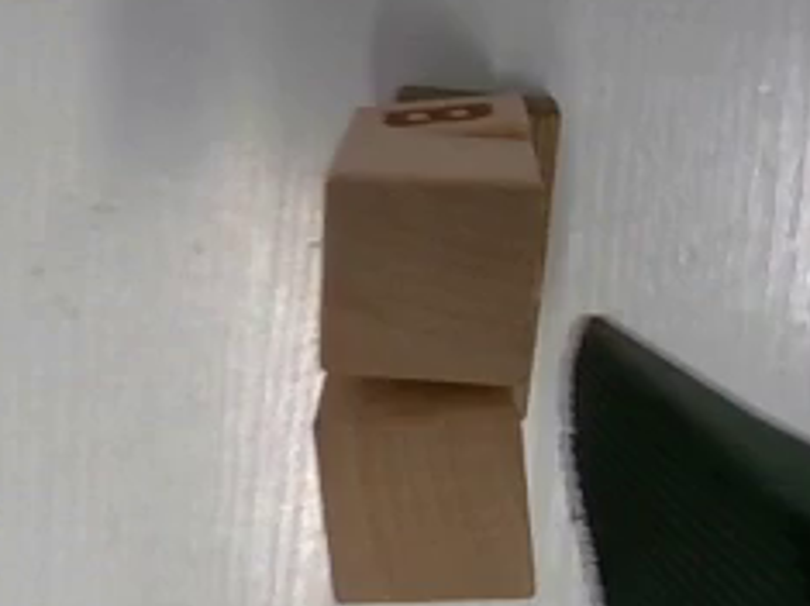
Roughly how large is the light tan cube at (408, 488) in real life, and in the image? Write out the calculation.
Real span ≈ 2.9 cm
Opposite edges: (322, 488), (525, 488)
Span in the image = 525 − 322 = 203 px
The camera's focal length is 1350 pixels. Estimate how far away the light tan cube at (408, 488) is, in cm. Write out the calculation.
Distance from the camera = focal length × real span ÷ span in the image = 1350 × 2.9 ÷ 203 = 19.3 cm
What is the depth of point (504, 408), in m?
0.189
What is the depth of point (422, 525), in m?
0.194
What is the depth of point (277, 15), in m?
0.254
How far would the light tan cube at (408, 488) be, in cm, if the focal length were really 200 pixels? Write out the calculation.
Distance from the camera = focal length × real span ÷ span in the image = 200 × 2.9 ÷ 203 = 2.9 cm
